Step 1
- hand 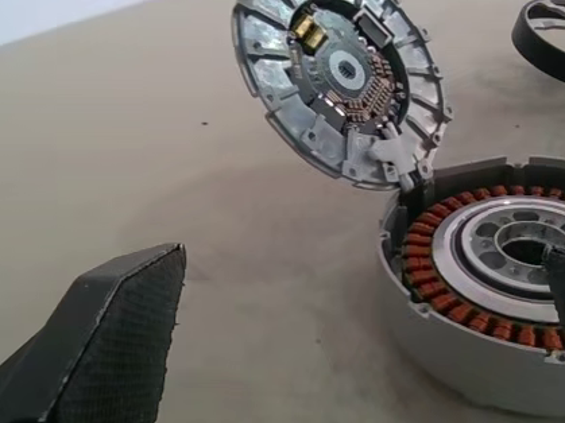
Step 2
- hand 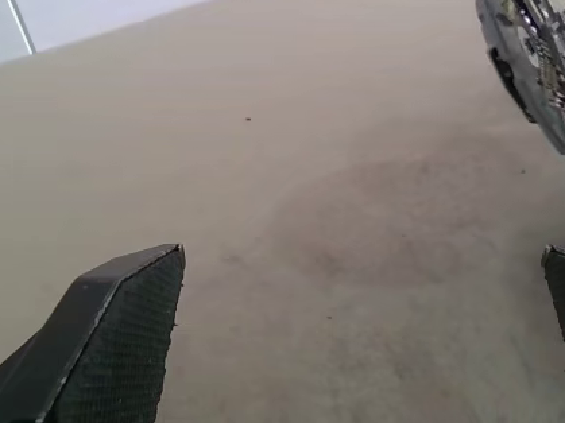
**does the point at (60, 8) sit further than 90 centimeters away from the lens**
no

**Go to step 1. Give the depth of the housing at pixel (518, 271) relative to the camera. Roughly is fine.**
14 centimeters

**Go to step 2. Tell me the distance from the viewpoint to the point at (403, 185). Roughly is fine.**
25 centimeters

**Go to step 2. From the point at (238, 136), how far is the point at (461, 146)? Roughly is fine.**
13 centimeters

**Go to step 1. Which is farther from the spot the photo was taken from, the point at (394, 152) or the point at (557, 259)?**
the point at (394, 152)

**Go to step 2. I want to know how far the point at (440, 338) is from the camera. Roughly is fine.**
17 centimeters

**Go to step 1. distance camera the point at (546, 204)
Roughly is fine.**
16 centimeters

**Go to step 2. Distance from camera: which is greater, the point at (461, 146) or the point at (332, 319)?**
the point at (461, 146)

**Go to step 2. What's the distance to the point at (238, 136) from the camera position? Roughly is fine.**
31 centimeters

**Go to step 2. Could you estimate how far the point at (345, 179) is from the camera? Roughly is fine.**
26 centimeters

